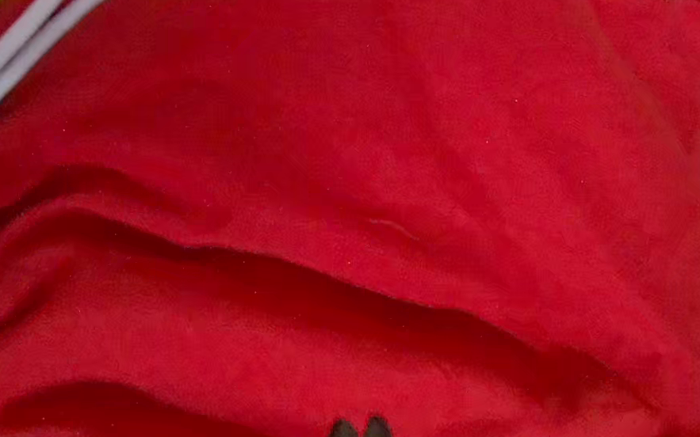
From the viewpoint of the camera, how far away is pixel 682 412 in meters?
0.32

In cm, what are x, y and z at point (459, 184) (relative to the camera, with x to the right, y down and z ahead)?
(4.9, -1.6, 23.9)

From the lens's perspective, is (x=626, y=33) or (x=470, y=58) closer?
(x=470, y=58)

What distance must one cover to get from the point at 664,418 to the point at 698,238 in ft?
0.32

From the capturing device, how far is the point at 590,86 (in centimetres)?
26.6

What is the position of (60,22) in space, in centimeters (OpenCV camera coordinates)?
(-9.1, -5.8, 16.2)

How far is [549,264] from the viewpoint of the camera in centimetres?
26.8

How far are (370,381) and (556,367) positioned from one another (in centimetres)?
11.4

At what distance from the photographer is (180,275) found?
0.18m

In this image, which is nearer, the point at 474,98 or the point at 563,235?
the point at 474,98

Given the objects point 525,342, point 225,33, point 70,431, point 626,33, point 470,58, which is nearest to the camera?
point 70,431

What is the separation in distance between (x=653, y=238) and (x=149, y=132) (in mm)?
270

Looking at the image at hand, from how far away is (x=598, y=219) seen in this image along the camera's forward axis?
0.28m

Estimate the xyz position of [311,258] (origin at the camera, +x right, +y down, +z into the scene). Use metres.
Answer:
(-0.014, 0.013, 0.208)

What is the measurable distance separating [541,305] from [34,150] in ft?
0.74

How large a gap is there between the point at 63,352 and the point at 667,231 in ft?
0.99

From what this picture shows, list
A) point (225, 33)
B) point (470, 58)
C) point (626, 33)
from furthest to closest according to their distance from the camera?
point (626, 33), point (470, 58), point (225, 33)

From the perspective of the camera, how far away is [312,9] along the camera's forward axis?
0.20m

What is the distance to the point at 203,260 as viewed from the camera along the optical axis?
18.8cm

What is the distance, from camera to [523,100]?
251mm

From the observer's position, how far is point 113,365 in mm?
170

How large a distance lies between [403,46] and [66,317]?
15.2 cm

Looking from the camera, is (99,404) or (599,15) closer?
(99,404)
